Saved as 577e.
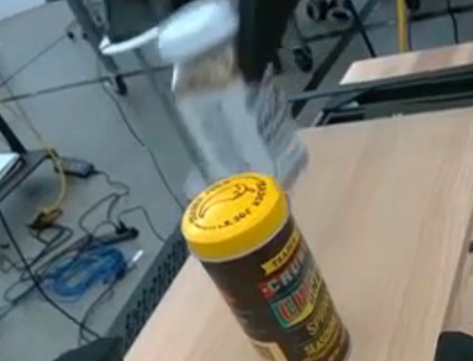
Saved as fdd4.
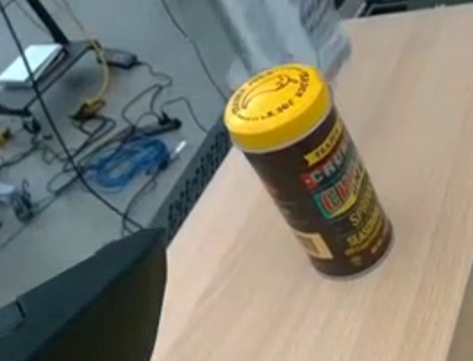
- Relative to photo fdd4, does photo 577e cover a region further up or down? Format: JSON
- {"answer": "up"}
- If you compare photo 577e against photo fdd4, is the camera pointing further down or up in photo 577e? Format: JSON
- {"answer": "up"}
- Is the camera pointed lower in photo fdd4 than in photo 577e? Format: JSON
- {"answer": "yes"}
